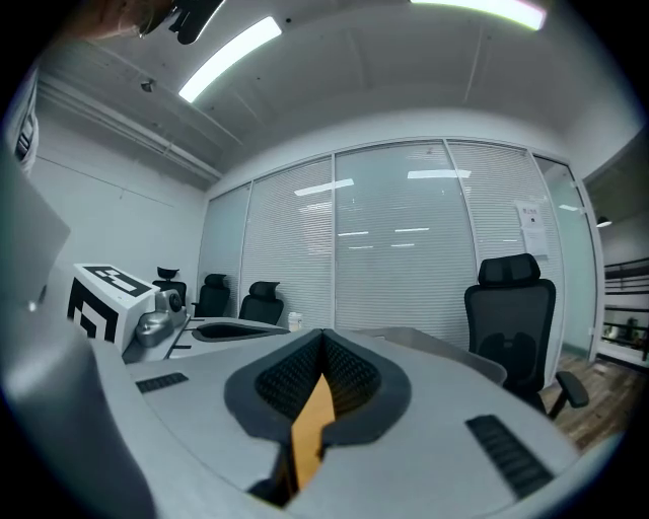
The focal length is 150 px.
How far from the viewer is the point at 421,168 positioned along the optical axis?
106.2cm

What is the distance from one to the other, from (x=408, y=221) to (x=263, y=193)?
156.6 cm

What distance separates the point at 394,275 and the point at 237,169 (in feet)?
8.336

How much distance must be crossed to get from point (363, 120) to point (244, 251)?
1985mm

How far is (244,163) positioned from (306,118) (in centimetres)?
110.7

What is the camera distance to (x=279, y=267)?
1408 mm

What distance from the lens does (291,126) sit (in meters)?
1.708

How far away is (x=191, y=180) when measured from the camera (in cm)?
201.4

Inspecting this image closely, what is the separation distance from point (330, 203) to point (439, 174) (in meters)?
0.971

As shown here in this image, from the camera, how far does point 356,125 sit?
1.343m

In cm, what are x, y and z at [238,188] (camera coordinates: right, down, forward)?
(-122.7, -96.6, 187.6)

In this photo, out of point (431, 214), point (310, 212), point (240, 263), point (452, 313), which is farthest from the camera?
point (240, 263)

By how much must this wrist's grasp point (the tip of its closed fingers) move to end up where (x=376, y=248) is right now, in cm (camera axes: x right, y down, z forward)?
(38.7, -11.3, 101.3)

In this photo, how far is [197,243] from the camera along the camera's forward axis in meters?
2.064

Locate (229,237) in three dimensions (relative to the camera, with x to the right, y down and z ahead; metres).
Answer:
(-1.237, -0.244, 1.767)

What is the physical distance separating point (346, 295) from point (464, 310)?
88.1cm

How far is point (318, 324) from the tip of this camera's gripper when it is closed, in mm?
1192

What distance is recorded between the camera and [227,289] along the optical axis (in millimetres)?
1554

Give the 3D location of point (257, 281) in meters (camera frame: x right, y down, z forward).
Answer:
(-0.712, 0.253, 1.488)

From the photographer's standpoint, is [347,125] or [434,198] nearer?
[434,198]

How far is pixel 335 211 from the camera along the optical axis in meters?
1.283

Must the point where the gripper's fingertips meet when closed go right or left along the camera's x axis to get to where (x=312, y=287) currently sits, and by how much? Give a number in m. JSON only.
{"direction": "left", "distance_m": 0.105}

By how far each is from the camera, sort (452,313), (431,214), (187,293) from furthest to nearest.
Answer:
(187,293) > (431,214) > (452,313)

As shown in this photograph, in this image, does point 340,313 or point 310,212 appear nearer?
point 340,313

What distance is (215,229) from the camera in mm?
1939

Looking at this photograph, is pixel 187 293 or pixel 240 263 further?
pixel 187 293

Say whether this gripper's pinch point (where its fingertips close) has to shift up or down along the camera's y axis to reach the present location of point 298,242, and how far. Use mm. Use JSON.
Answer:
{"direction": "up", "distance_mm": 180}
